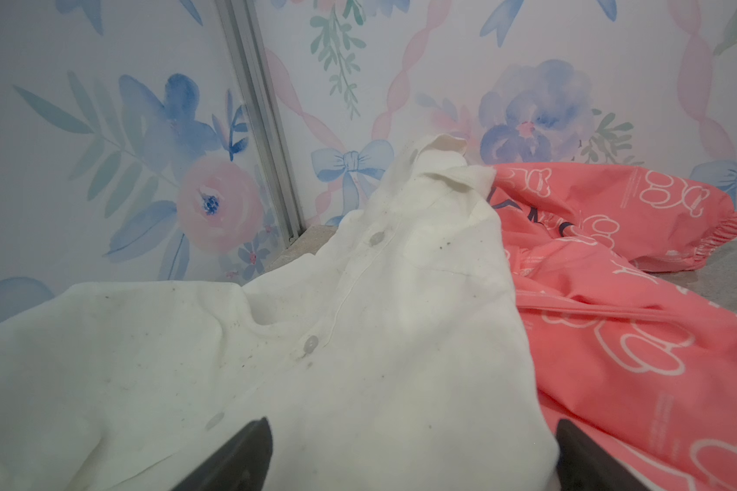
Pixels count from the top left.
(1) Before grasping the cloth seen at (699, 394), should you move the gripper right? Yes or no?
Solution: yes
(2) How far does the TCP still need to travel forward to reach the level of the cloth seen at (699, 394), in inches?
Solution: 1.0 in
